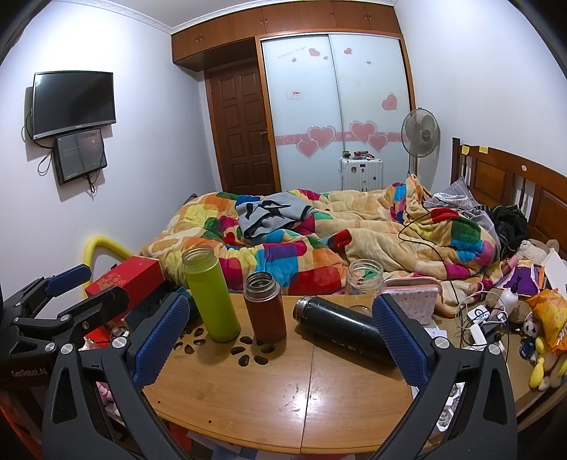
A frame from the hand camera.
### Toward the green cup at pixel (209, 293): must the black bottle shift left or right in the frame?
Left.

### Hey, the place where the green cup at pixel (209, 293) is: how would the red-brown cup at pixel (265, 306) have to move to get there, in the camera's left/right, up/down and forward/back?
Left by 8.8 cm, then up by 1.5 cm, then forward by 0.5 cm.

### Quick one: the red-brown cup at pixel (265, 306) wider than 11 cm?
Nope.

